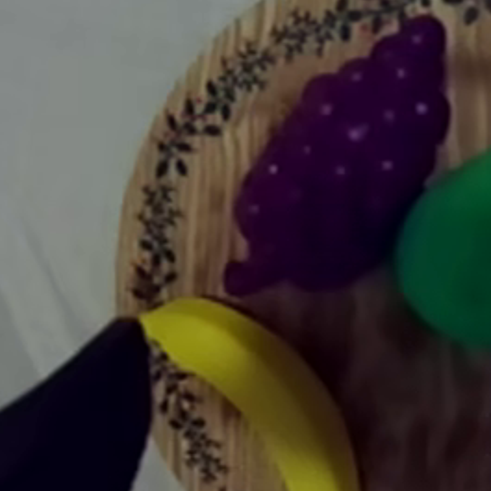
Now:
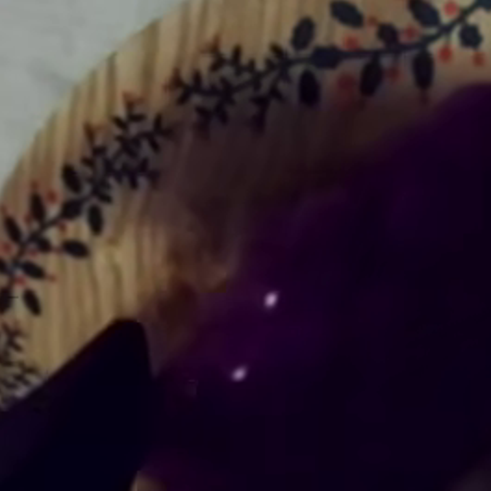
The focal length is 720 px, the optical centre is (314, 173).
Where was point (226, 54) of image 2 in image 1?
[302, 16]
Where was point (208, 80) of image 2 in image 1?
[292, 30]
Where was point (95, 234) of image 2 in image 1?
[224, 120]
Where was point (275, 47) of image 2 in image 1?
[327, 11]
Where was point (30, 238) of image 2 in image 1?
[183, 126]
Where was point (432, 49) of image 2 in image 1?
[407, 8]
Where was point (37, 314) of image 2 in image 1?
[184, 174]
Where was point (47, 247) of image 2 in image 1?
[194, 131]
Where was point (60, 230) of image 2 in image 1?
[203, 120]
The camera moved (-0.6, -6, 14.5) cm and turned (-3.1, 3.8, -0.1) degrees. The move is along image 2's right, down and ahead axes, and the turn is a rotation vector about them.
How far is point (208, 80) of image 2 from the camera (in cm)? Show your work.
Same point in image 1: (292, 30)
Lens distortion: small
Without the rotation = (292, 30) rotated by (3.1, -3.8, 0.1) degrees = (244, -12)
Shift in y = -12 - 80 = -92 px
Pixels from centre = -12 - 173 = -185 px
Depth = (focal length × move down - pixels from centre × move ahead) / shift = (720 × (-6) - (-185) × 14.5) / (-92) = (-4320 - (-2682.5)) / (-92) = -1637.5 / (-92) = 17.8 cm
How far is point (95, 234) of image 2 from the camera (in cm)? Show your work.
Same point in image 1: (224, 120)
Lens distortion: too large to triangulate
Depth by eye ≈ 18.5 cm
